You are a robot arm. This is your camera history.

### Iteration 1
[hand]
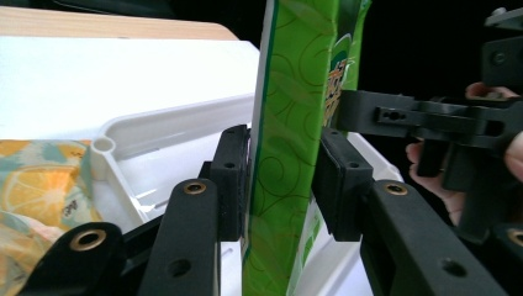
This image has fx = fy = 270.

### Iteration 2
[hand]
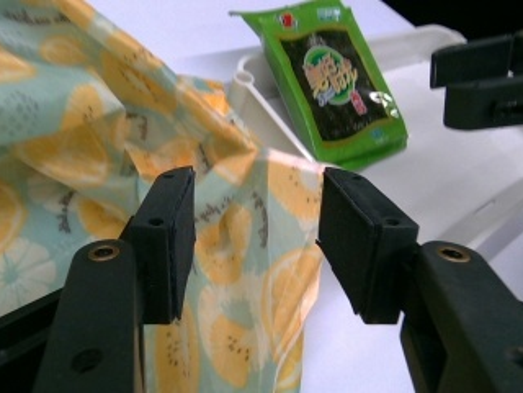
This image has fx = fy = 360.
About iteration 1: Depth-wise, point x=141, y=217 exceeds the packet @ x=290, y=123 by 0.095 meters.
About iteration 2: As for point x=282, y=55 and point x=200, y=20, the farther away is point x=200, y=20.
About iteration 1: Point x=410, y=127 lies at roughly 0.154 meters from the camera.
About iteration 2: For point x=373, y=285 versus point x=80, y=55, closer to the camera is point x=373, y=285.
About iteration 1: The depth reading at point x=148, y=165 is 0.245 meters.
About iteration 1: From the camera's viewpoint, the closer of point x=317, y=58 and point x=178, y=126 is point x=317, y=58.
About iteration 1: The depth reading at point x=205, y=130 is 0.306 meters.
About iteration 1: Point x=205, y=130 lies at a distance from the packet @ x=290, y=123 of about 0.239 meters.
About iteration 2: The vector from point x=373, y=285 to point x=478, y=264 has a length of 0.021 meters.
